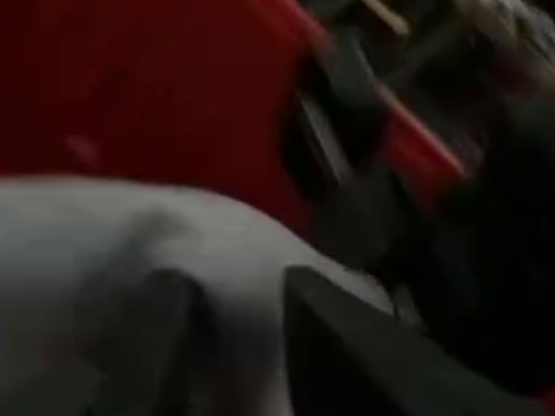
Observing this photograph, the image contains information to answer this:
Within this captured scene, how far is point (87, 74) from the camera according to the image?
0.36m

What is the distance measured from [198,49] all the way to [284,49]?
45 mm

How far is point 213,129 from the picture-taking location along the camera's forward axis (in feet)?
1.15

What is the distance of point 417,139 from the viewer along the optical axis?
333 mm

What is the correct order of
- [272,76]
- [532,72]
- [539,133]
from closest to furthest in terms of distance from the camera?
[539,133] → [272,76] → [532,72]

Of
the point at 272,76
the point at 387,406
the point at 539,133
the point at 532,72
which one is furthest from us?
the point at 532,72

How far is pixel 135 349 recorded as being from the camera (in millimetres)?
74

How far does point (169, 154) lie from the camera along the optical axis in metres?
0.36

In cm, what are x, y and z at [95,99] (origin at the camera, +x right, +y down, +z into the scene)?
(-10.0, -6.0, 36.4)

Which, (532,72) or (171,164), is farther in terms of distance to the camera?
(532,72)

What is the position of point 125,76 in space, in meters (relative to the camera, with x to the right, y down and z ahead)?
(-0.082, -0.070, 0.355)

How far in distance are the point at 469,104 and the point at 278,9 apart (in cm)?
336.9

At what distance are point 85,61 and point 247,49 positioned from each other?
0.09 m

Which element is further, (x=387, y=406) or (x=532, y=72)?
(x=532, y=72)

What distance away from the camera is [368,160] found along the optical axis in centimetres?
22.8

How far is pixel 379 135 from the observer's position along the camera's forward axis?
22.9 cm

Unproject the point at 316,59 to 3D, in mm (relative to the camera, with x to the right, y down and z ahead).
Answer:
(12, -49, 227)

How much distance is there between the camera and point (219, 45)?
0.34 m

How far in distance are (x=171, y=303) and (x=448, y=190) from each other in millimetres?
136

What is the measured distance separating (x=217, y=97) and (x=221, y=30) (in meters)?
0.03

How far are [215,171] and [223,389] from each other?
23.9cm

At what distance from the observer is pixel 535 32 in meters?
2.45
